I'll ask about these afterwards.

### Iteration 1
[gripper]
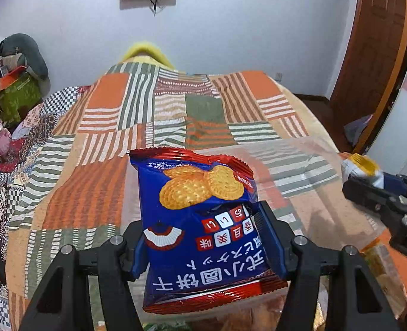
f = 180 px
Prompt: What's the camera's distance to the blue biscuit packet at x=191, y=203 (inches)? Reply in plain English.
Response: Depth: 3.3 inches.

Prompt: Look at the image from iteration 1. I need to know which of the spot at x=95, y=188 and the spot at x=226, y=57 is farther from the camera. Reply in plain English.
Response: The spot at x=226, y=57, it's more distant.


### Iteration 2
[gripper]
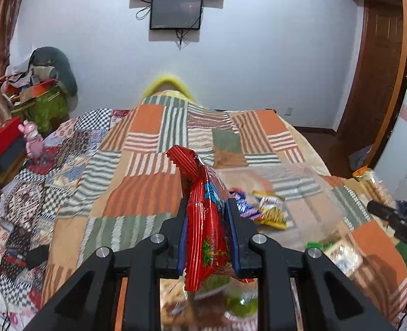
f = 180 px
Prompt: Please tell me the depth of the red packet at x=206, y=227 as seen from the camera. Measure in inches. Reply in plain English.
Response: Approximately 3.6 inches.

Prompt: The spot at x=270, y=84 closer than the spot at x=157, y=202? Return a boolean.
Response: false

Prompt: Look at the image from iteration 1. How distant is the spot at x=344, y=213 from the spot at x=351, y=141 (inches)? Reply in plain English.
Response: Looks like 62.2 inches.

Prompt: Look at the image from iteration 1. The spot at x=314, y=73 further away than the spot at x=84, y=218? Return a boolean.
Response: true


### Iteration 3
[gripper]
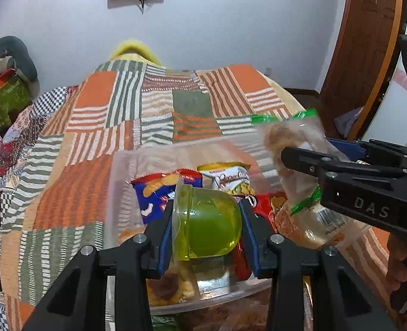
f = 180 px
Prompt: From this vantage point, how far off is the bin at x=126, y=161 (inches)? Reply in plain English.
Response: Roughly 7.5 inches from the viewpoint.

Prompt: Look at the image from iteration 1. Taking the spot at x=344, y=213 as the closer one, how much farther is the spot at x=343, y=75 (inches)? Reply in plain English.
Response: Roughly 49.3 inches.


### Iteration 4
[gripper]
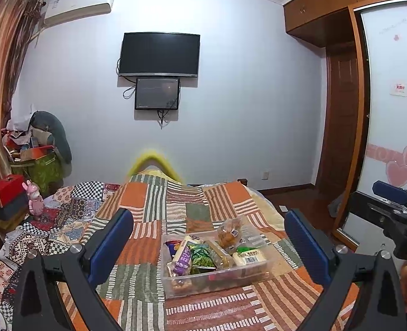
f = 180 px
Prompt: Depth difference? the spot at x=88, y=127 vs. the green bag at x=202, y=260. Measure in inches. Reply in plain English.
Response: Roughly 44.2 inches.

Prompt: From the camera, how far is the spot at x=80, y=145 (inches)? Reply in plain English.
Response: Somewhere near 59.1 inches.

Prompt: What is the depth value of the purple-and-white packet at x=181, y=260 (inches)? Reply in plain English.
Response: 14.1 inches from the camera.

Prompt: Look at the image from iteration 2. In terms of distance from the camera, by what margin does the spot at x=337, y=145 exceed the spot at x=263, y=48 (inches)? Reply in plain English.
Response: Looks like 18.5 inches.

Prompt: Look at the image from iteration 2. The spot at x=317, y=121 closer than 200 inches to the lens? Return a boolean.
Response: true

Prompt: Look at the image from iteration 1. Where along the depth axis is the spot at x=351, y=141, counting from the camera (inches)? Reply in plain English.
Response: The camera is 49.5 inches from the spot at x=351, y=141.

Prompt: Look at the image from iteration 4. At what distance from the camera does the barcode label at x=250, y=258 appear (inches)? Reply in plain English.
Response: Somewhere near 14.6 inches.

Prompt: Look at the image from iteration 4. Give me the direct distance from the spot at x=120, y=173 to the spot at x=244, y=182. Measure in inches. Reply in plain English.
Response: Looks like 46.7 inches.

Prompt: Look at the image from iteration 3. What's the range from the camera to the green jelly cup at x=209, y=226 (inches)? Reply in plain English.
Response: About 3.6 inches.

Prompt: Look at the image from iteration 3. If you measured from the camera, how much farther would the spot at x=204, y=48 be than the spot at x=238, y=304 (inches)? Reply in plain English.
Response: About 45.0 inches further away.

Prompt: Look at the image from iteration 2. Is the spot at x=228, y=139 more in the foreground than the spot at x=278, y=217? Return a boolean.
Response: false

